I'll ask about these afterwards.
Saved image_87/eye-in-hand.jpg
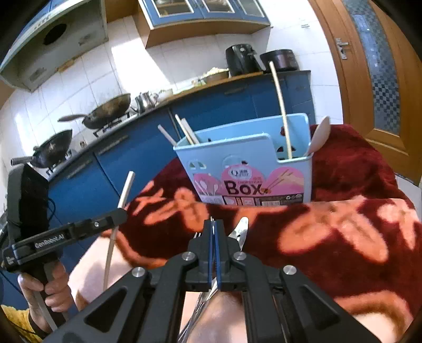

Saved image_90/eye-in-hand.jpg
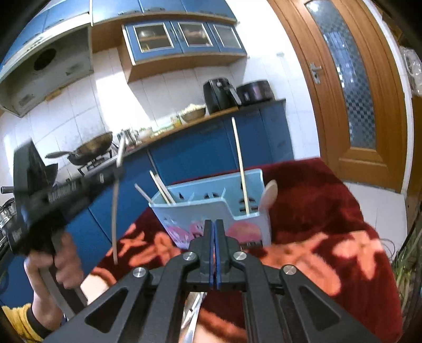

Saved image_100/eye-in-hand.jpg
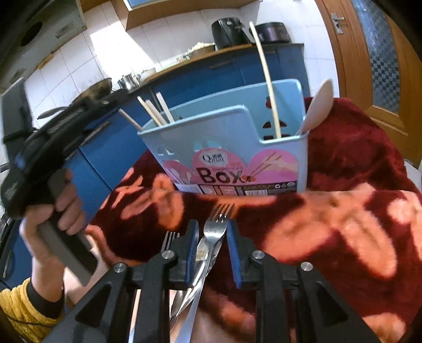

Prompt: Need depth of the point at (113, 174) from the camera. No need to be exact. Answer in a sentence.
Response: That's 0.61 m.

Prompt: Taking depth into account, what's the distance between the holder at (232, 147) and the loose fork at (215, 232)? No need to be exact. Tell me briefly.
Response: 0.08 m

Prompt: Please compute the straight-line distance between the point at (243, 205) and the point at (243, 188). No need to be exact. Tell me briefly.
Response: Just about 0.02 m.

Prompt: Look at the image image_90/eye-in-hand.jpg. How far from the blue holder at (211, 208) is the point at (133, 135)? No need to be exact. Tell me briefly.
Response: About 1.02 m, straight-line.

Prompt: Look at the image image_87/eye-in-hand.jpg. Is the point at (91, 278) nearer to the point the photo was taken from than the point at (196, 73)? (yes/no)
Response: yes

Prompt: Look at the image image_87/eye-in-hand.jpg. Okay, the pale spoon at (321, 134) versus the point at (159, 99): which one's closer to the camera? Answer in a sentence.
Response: I'd say the pale spoon at (321, 134).

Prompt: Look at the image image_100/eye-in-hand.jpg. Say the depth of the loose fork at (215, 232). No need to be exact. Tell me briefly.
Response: Somewhere near 0.16 m.

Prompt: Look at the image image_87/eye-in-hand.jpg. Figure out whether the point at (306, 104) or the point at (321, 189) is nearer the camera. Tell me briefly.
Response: The point at (321, 189), it seems.

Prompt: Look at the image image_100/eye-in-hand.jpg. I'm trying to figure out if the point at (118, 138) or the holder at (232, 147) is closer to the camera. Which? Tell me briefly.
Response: The holder at (232, 147), by the look of it.

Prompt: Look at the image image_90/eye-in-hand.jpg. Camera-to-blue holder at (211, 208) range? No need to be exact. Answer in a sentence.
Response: The camera is 0.22 m from the blue holder at (211, 208).

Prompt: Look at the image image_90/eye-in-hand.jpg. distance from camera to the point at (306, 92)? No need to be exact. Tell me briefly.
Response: Maybe 1.03 m.

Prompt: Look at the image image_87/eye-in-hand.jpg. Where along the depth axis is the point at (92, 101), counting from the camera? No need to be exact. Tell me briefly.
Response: 0.80 m.

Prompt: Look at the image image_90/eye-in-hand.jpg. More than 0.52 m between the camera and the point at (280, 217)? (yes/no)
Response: no

